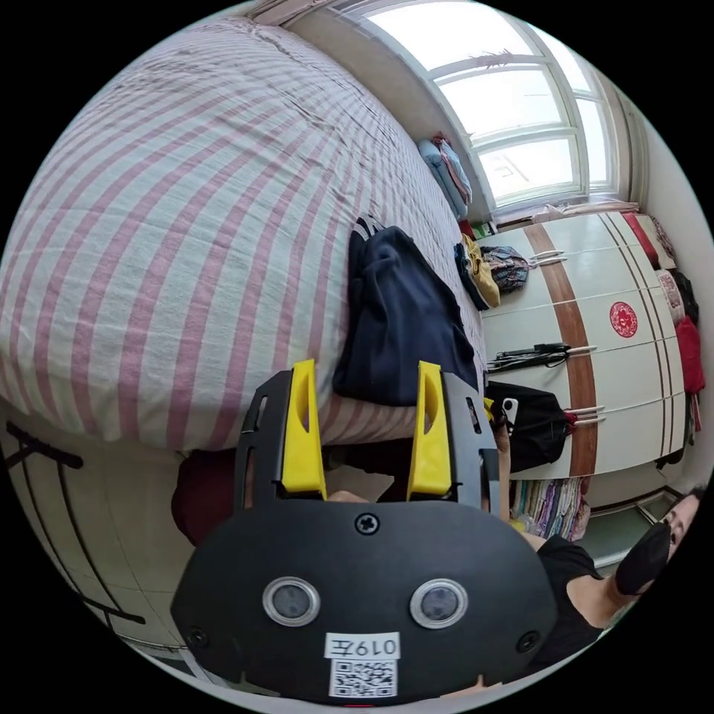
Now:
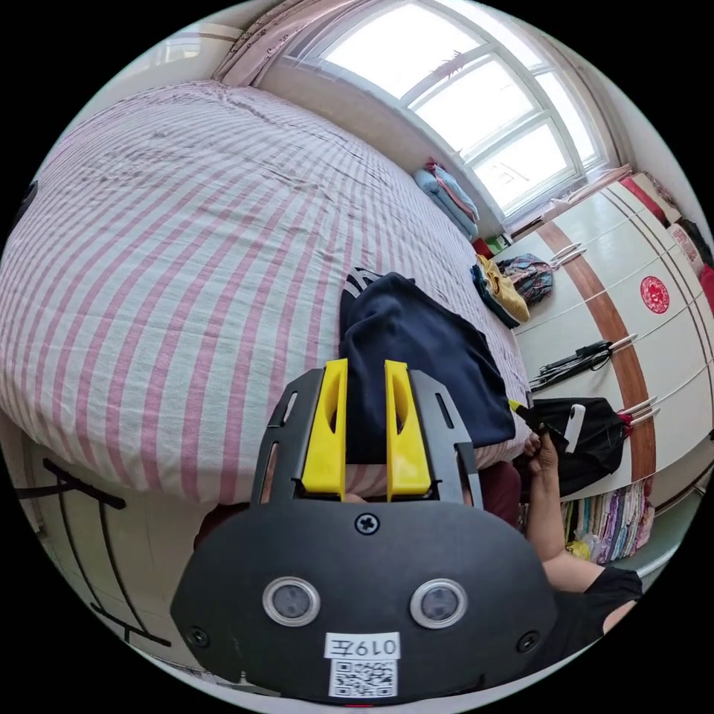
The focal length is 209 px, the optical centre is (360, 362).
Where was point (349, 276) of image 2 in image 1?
[360, 219]
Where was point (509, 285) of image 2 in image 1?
[487, 270]
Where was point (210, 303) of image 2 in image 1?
[221, 210]
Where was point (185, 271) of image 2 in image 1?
[196, 174]
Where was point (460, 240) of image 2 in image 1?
[449, 216]
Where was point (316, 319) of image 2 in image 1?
[327, 254]
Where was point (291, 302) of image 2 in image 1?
[304, 230]
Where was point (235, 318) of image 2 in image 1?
[248, 233]
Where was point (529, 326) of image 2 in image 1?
[496, 312]
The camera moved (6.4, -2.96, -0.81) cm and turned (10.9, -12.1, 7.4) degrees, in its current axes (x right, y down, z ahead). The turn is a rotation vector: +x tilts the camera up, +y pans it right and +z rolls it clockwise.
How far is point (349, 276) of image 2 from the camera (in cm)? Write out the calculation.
Match in image 1: (360, 219)
Lens distortion: too large to triangulate
Depth ~ 36.1 cm
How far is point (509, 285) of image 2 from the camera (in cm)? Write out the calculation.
Match in image 1: (487, 270)
Lens distortion: too large to triangulate
Depth ~ 112.2 cm
